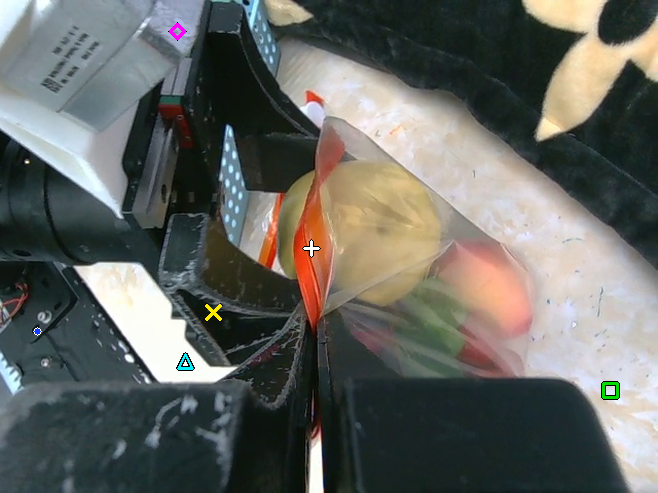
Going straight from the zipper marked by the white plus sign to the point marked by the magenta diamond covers 7.1 cm.
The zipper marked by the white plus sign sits 13.3 cm from the camera.
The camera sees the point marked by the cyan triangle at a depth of 40.2 cm.
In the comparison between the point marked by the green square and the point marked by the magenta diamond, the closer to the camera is the point marked by the magenta diamond.
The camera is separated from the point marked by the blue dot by 44.1 cm.
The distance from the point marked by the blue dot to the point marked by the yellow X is 42.8 cm.
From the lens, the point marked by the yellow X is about 13.1 cm away.
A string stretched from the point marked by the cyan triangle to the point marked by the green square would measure 37.5 cm.
